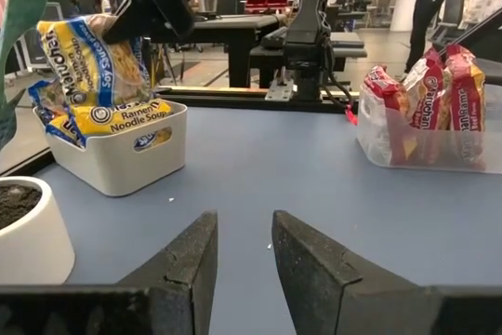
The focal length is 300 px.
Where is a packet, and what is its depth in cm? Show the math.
Location: (100, 71)
Opposite edges: (52, 67), (140, 53)
Apparent span = √((140 - 52)² + (67 - 53)²) = 89 px
Real span ≈ 10.5 cm
Distance from the camera = focal length · real span / apparent span = 300 · 10.5 / 89 = 35.4 cm
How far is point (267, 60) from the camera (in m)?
0.96
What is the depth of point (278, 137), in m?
0.50
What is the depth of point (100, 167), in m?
0.33
